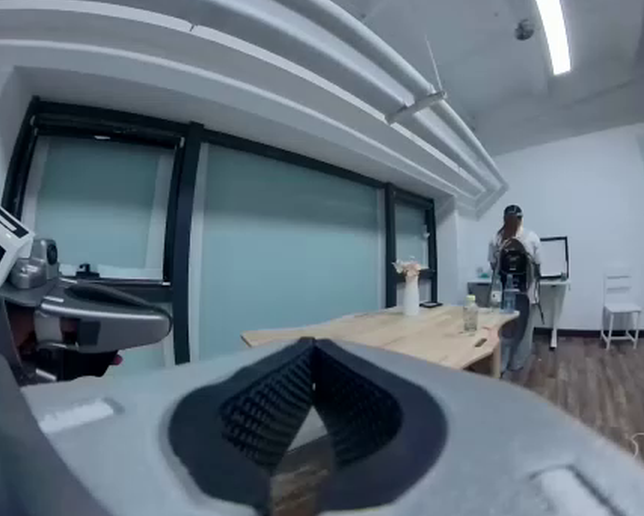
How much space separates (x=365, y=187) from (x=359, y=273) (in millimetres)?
824

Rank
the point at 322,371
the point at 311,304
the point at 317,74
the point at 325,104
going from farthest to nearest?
the point at 311,304
the point at 325,104
the point at 317,74
the point at 322,371

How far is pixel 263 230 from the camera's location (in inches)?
57.65

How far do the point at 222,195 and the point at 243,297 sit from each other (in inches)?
25.88

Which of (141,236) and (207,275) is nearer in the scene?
(141,236)

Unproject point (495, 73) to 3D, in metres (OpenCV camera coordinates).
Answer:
(2.501, -2.494, 2.142)

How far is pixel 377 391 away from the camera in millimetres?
73

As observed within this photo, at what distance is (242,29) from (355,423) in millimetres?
1206

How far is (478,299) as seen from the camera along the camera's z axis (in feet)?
9.861

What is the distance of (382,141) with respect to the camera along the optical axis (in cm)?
172.1

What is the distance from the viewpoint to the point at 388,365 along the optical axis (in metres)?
0.086

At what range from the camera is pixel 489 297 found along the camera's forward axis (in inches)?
114.22

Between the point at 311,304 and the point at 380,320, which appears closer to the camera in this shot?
the point at 380,320

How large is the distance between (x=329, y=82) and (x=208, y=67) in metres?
0.646

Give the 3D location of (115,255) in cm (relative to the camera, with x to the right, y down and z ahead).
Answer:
(-107.6, 1.8, 94.1)

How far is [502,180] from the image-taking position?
2.759m

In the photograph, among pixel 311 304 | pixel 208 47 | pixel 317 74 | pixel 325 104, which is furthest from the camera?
pixel 311 304

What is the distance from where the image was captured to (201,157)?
1.196m

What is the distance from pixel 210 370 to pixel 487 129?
15.693ft

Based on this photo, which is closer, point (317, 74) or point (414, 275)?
point (317, 74)

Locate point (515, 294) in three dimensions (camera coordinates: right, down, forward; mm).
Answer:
(1211, 262, 1209)

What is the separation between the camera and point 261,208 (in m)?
1.456

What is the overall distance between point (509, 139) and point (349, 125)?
336.1cm
